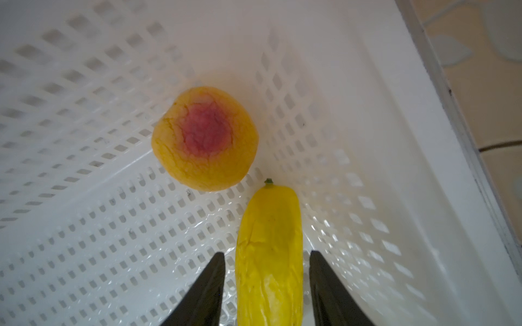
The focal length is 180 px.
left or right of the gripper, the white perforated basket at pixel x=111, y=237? Left.
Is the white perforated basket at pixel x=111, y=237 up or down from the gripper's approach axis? Down.
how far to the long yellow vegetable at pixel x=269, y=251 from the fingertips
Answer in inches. Approximately 0.5 in.
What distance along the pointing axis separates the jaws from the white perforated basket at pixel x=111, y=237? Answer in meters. 0.048 m.
